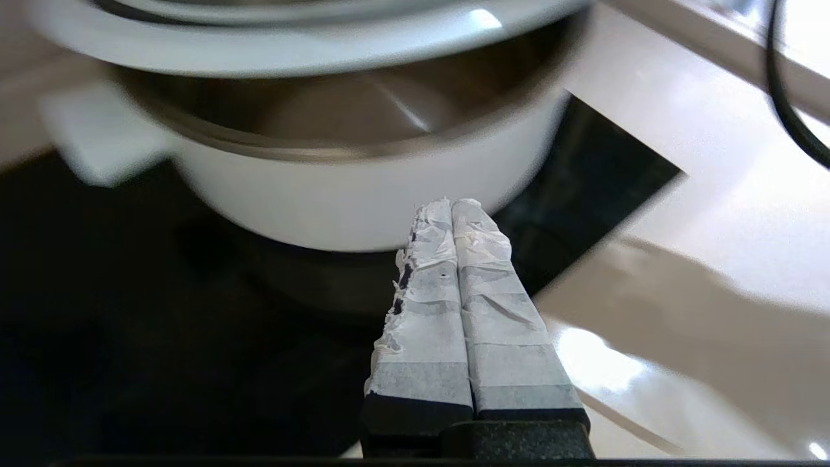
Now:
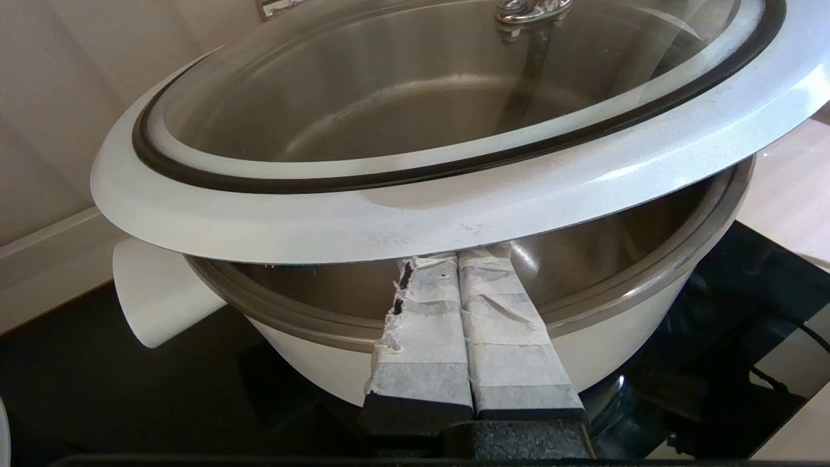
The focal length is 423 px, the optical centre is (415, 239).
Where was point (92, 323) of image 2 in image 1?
[23, 194]
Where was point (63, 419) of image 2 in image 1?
[11, 271]
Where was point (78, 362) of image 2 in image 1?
[15, 226]
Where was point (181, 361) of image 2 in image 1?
[125, 221]
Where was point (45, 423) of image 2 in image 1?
out of view
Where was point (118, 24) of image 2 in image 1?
out of view
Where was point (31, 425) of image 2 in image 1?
out of view
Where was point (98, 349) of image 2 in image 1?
[36, 215]
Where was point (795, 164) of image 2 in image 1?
[653, 74]
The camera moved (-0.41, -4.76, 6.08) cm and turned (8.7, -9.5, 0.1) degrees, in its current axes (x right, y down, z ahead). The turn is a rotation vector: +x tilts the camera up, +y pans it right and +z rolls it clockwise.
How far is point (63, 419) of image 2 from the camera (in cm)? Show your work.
Same point in image 1: (11, 271)
Lens distortion: small
With the camera's turn undone = (11, 271) rotated by (-8.7, 9.5, -0.1) degrees = (121, 329)
Disparity in y = 329 - 419 = -90 px
Pixels from centre = 329 - 239 = 90 px
Depth = (focal length · move down - pixels from centre · move ahead) / disparity = (423 · (-4.76) - 90 · 6.08) / (-90) = (-2013.48 - 547.2) / (-90) = -2560.68 / (-90) = 28.5 cm
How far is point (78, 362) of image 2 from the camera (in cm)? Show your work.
Same point in image 1: (15, 226)
Lens distortion: small
With the camera's turn undone = (15, 226) rotated by (-8.7, 9.5, -0.1) degrees = (129, 289)
Disparity in y = 289 - 362 = -73 px
Pixels from centre = 289 - 239 = 50 px
Depth = (focal length · move down - pixels from centre · move ahead) / disparity = (423 · (-4.76) - 50 · 6.08) / (-73) = (-2013.48 - 304) / (-73) = -2317.48 / (-73) = 31.7 cm
